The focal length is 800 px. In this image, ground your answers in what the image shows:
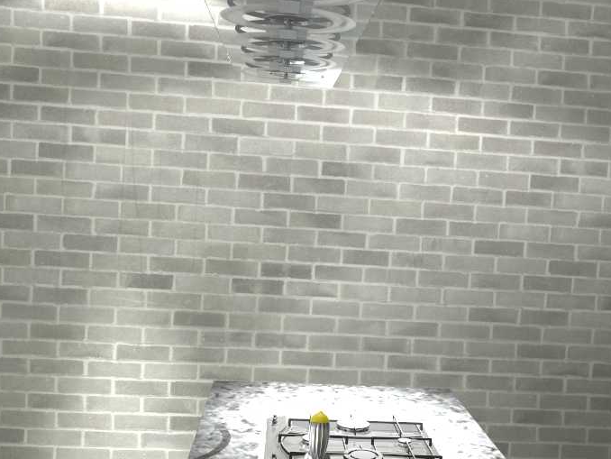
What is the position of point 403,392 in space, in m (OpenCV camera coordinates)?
(0.36, 0.61, 2.96)

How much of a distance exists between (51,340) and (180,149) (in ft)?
3.68

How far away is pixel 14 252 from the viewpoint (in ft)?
13.0

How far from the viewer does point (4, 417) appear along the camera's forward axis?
4.01m

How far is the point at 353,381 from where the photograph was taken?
4057 millimetres

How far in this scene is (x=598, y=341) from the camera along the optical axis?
13.4ft

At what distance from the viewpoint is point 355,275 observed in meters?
4.02

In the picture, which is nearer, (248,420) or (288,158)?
(248,420)

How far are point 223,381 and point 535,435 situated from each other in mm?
1928

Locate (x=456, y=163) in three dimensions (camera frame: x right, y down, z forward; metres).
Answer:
(0.76, -0.33, 4.00)

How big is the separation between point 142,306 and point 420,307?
4.54 ft

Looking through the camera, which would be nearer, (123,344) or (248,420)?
(248,420)

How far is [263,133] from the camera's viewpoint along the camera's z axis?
3.96 m

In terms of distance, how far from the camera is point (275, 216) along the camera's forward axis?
157 inches

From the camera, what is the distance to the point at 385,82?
3968 mm

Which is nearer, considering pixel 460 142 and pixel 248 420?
pixel 248 420

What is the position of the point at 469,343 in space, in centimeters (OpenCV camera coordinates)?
(84, 58, 406)

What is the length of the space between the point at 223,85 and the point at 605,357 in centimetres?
240

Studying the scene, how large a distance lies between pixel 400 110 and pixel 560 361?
5.06 ft

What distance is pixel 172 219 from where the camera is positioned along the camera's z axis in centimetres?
397

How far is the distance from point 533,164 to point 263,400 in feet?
6.65
